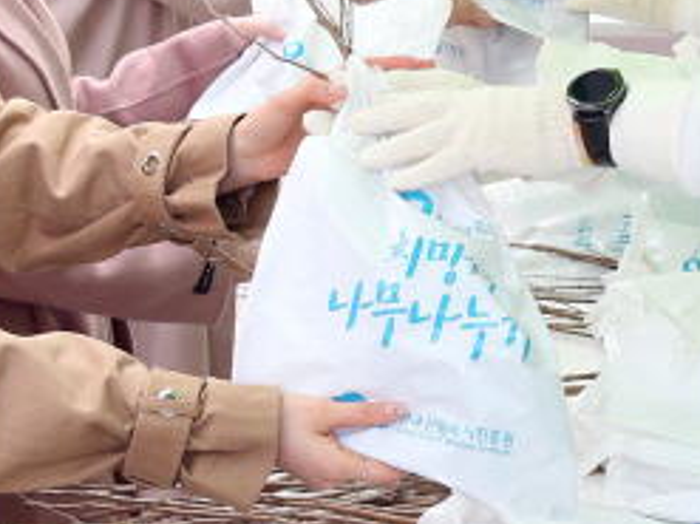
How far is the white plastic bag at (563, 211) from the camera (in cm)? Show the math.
Endpoints: (481, 190), (633, 216)
Real size ≈ 25.3 cm
Apparent size = √((633 - 481)² + (216 - 190)²) = 154 px
Focal length ≈ 1780 px
Depth = focal length · real size / apparent size = 1780 · 25.3 / 154 = 292.4 cm
